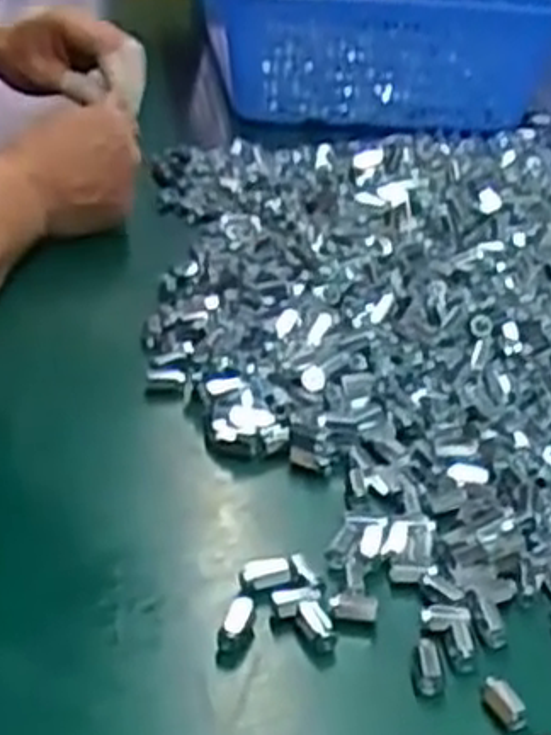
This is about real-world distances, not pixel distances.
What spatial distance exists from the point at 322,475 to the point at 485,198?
0.301 metres

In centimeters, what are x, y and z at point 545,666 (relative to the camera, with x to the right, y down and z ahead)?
(11.5, 12.8, 48.3)

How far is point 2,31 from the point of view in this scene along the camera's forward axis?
96.3 cm

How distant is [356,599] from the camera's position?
1.661 ft

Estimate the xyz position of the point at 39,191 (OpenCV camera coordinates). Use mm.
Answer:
(-160, -120, 812)

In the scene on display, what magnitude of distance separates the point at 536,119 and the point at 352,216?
1.525ft

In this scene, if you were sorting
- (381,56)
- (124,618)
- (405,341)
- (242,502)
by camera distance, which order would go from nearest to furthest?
1. (124,618)
2. (242,502)
3. (405,341)
4. (381,56)

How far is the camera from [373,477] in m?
0.584

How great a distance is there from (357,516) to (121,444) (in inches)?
5.58

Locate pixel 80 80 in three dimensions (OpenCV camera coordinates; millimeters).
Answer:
(-151, -224, 933)

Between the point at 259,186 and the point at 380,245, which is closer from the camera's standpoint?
the point at 380,245

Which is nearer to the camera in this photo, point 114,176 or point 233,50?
point 114,176

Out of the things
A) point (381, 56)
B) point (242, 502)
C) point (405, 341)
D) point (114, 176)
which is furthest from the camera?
point (381, 56)

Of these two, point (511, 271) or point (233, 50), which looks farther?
point (233, 50)

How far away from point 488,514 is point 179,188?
451mm

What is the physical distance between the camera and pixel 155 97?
4.135 ft

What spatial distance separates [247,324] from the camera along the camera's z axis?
2.245 feet

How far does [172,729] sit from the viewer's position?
442 mm

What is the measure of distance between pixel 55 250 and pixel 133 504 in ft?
1.030

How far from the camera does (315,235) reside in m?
0.737

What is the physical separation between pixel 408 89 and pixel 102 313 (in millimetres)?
493

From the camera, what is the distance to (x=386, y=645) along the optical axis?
490mm

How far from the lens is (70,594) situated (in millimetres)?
509
